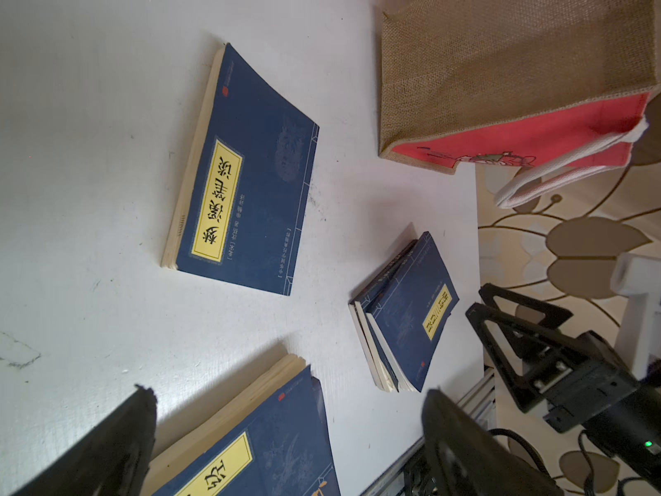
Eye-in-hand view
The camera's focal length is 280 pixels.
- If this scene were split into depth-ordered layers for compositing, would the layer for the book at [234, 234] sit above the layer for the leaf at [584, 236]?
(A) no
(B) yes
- B
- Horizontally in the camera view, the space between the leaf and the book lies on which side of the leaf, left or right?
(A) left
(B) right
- A
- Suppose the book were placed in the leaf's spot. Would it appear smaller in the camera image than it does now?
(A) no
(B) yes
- B
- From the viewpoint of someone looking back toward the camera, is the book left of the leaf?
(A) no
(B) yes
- A
